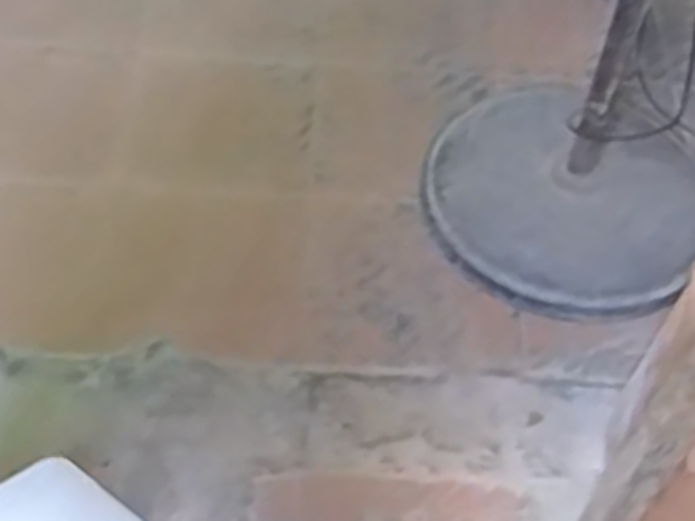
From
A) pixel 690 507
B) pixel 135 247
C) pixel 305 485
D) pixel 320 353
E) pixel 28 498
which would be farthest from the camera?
pixel 135 247

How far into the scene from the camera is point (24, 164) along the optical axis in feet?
5.439

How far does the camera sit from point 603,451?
4.255 ft

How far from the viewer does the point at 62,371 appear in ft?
4.489

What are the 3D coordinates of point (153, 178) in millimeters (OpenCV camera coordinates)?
(-303, -127, 1634)

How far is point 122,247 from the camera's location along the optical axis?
5.035 feet

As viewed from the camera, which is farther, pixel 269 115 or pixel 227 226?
pixel 269 115

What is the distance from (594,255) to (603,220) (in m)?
0.066

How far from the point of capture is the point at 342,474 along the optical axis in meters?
1.278

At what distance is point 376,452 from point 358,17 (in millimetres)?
920

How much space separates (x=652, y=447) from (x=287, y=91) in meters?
1.032

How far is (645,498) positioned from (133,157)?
39.89 inches

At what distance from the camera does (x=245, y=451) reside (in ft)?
4.206

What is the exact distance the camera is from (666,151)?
5.269ft

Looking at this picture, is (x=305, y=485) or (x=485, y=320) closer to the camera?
(x=305, y=485)

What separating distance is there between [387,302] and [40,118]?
0.697 meters

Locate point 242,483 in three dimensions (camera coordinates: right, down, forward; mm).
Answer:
(-128, 273, 1255)

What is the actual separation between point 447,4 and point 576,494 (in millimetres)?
1017

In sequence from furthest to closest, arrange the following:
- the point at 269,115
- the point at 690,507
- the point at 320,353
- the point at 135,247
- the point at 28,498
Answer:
the point at 269,115 → the point at 135,247 → the point at 320,353 → the point at 690,507 → the point at 28,498

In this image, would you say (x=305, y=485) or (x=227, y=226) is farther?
(x=227, y=226)

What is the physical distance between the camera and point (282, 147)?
162.6cm

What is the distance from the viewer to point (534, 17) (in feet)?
6.375

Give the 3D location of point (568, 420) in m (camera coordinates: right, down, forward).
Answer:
(0.288, 0.208, 1.327)
